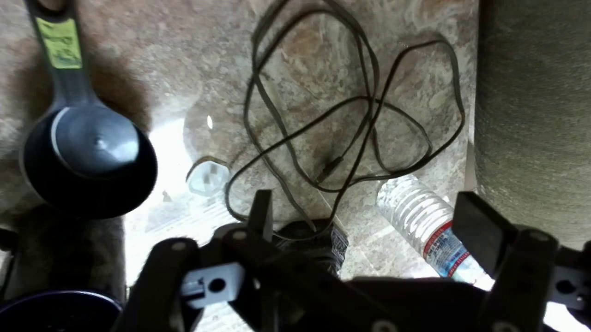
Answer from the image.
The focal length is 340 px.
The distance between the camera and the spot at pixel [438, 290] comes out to 3.6 inches.
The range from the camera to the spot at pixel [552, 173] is 14.6 inches.
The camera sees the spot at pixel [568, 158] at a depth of 13.6 inches.
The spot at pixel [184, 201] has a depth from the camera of 12.8 inches.
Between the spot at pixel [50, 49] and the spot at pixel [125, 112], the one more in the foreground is the spot at pixel [50, 49].
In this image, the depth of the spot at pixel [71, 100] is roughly 8.9 inches.
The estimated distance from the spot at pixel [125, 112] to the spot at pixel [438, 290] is 9.9 inches.
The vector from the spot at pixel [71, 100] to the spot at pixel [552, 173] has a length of 17.9 inches.
